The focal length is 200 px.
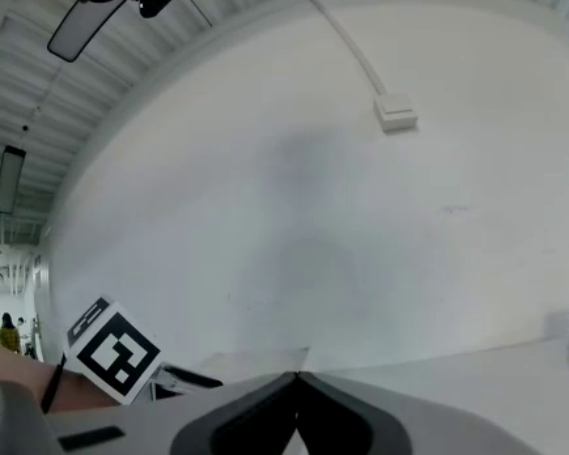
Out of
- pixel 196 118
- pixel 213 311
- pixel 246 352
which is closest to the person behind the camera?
pixel 246 352

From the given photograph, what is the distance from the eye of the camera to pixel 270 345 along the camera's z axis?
1.404ft

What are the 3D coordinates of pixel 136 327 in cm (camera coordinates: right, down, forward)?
(-13.0, 7.9, 13.4)

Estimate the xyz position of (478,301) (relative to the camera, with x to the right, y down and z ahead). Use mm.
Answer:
(411, 134, 289)

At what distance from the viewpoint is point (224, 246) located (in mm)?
539

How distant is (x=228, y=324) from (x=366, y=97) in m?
0.729

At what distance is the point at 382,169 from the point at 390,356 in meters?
0.422

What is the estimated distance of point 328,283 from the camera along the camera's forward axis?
416 mm

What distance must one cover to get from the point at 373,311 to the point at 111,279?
3.600 feet

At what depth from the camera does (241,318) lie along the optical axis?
0.473 metres

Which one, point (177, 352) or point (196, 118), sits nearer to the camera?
point (177, 352)

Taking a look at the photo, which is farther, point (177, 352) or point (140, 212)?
point (140, 212)

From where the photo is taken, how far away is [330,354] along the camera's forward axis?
14.71 inches

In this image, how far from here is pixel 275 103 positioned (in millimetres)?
595

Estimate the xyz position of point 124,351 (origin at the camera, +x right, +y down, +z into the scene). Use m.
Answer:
(-0.135, 0.094, 0.117)

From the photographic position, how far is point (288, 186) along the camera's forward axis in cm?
50.8

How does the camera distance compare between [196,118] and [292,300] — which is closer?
[292,300]

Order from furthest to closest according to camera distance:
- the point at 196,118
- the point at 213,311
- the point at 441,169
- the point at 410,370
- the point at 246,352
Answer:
the point at 196,118 → the point at 213,311 → the point at 246,352 → the point at 441,169 → the point at 410,370

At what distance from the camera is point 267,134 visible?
57.4 centimetres

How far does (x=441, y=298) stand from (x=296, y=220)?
0.370m

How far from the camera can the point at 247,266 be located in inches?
19.64

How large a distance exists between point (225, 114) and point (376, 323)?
0.784 metres

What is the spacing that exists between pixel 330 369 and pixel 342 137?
0.564 meters
